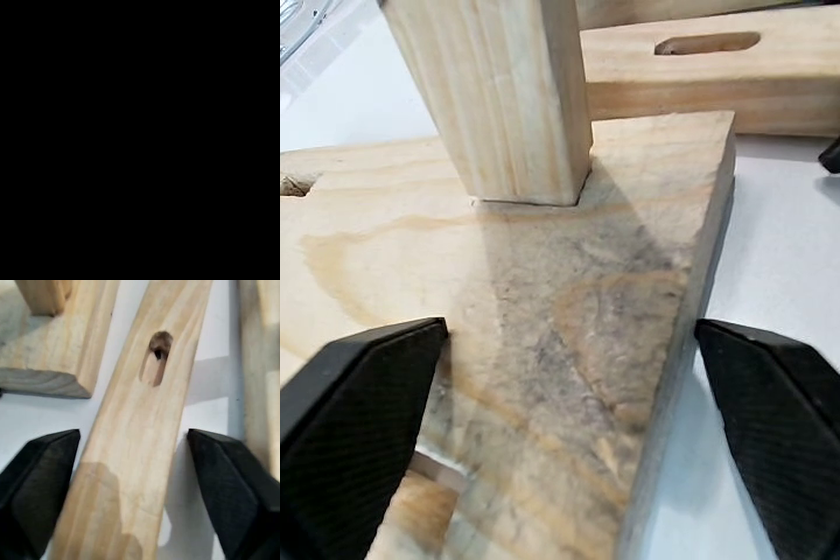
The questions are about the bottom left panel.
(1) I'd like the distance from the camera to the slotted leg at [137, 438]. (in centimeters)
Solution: Roughly 7.9 cm.
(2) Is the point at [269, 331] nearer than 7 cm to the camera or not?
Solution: no
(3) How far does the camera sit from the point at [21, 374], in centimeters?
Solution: I'd estimate 9.3 cm.
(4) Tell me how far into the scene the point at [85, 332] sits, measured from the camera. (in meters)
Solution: Maybe 0.097 m.
